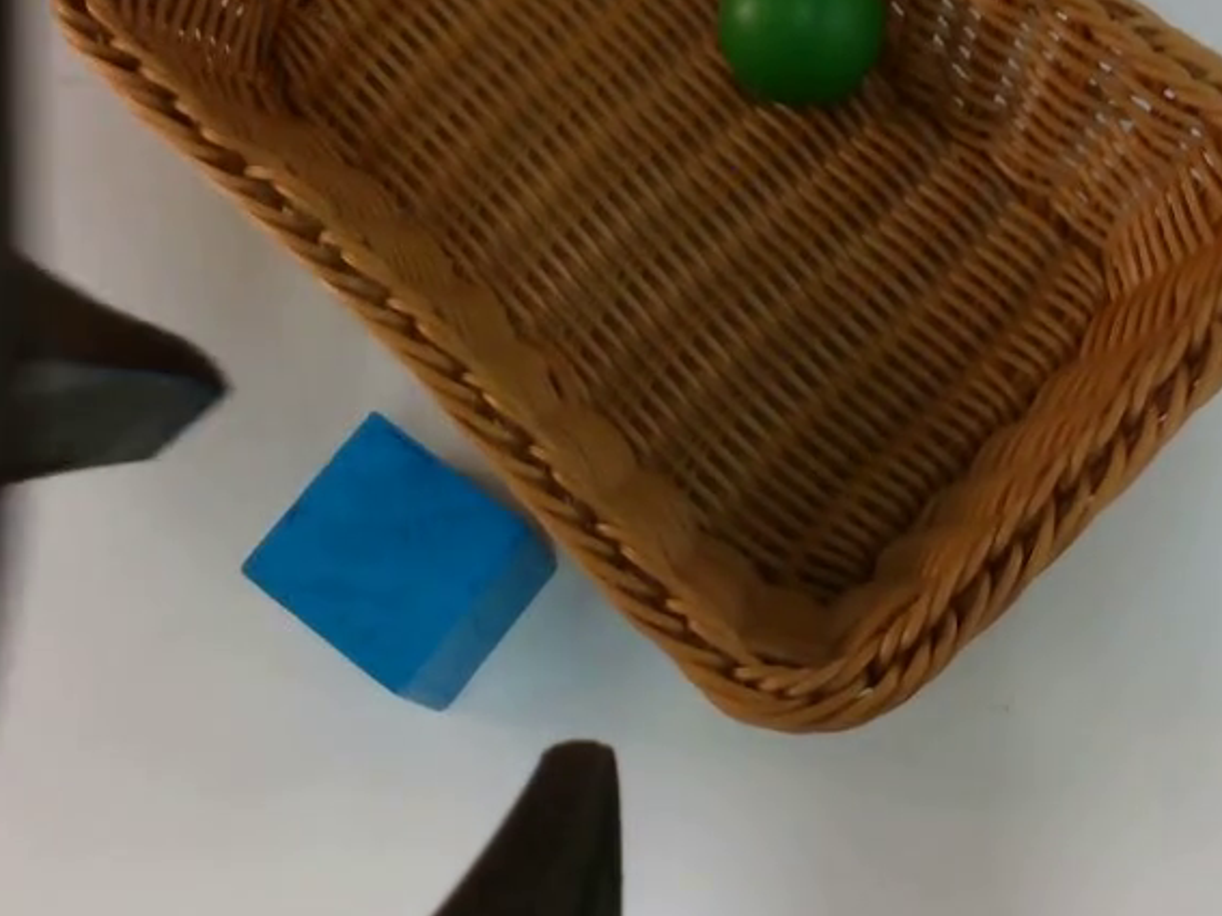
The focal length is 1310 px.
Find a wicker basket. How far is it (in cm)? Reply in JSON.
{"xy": [639, 550], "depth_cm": 28.9}
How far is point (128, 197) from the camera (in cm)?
38.8
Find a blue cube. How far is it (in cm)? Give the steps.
Location: (401, 554)
Edges: (309, 486), (500, 637)
Apparent size = sqrt((500 - 309)**2 + (637 - 486)**2) = 243 px
True size ~ 6.2 cm
Distance from the camera = focal length * true size / apparent size = 1310 * 6.2 / 243 = 33.4 cm
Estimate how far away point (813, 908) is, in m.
0.33
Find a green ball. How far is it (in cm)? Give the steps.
Location: (802, 16)
Edges: (718, 20), (886, 20)
Apparent size = 886 - 718 = 168 px
True size ~ 4.5 cm
Distance from the camera = focal length * true size / apparent size = 1310 * 4.5 / 168 = 35.1 cm
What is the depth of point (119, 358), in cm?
18.6
